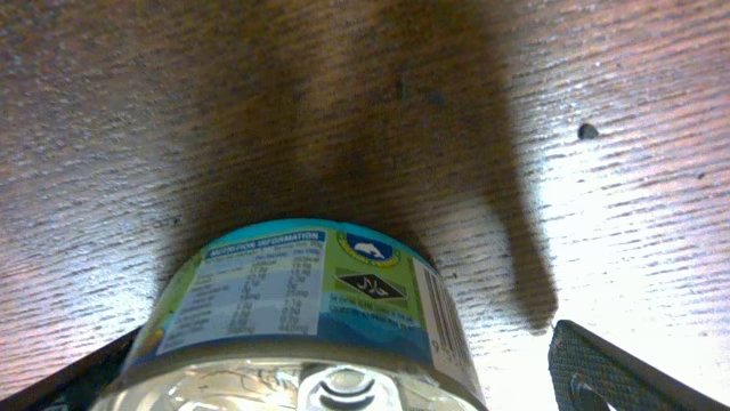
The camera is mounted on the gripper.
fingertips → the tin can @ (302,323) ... 4.1 cm
